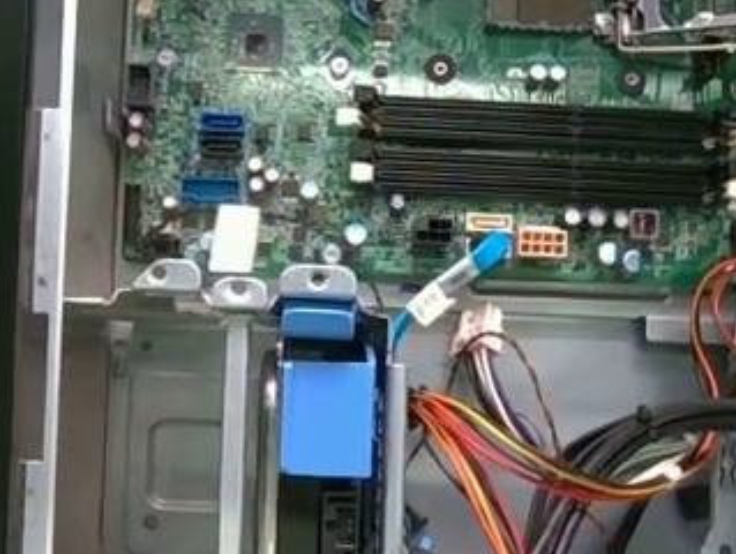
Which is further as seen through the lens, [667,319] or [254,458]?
[667,319]

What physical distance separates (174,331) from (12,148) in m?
0.174

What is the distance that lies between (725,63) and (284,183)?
181 millimetres

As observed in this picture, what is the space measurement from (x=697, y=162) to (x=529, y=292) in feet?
0.269

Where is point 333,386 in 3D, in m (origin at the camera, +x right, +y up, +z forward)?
(-0.008, -0.025, 0.210)

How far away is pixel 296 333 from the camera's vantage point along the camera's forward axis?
0.679 feet

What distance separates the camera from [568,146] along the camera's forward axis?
0.357 m

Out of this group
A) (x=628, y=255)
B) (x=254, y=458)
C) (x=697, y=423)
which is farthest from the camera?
(x=628, y=255)

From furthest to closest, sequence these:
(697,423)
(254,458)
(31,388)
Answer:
(697,423), (254,458), (31,388)

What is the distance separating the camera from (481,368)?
34.5cm

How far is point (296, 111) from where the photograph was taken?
1.173ft

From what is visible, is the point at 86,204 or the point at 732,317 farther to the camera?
the point at 732,317

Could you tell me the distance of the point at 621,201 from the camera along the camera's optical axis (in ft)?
1.171

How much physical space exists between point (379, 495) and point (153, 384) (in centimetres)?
16.7

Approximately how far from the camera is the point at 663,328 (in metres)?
0.364

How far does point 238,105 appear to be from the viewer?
356 mm

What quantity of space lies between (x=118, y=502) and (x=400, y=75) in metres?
0.201

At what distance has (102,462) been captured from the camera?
348 mm

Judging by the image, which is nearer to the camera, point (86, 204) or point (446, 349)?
point (86, 204)

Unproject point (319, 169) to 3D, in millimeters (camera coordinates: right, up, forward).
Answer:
(-19, 41, 356)

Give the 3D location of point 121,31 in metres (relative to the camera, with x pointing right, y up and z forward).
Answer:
(-0.094, 0.093, 0.351)

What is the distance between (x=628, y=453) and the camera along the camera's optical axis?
0.316m

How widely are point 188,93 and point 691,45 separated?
0.650ft
